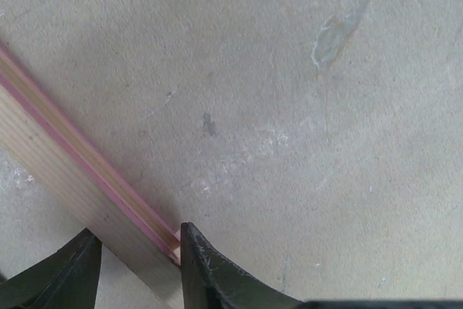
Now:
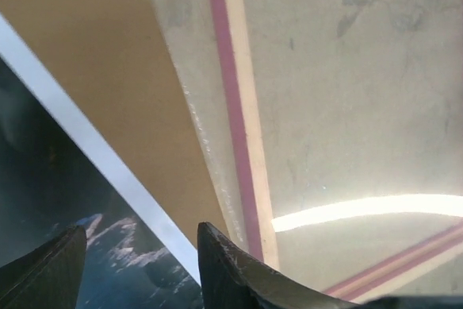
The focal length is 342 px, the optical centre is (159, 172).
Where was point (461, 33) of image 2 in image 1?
out of view
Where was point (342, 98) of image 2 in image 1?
[346, 177]
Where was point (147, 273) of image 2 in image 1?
out of view
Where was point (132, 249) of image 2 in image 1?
out of view
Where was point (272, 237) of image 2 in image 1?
out of view
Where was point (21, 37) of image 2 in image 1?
out of view
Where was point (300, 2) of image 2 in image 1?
[207, 34]
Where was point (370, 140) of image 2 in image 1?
[423, 224]
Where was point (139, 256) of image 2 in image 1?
out of view
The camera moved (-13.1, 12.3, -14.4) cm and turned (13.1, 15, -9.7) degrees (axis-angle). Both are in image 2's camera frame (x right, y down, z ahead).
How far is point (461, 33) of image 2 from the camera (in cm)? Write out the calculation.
In image 1: out of view, so can't triangulate
Estimated depth ~ 37.0 cm
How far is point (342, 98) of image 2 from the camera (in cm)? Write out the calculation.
In image 1: (346, 177)
Lens distortion: small
Corrected for the turn = (346, 177) rotated by (-13.1, -15, 9.7) degrees = (237, 275)
Parallax in y = 275 - 98 = 177 px
Pixels from centre = 275 - 172 = 103 px
Depth = (focal length * move down - pixels from centre * move ahead) / parallax = (342 * 12.3 - 103 * (-14.4)) / 177 = (4206.6 - (-1483.2)) / 177 = 5689.8 / 177 = 32.1 cm
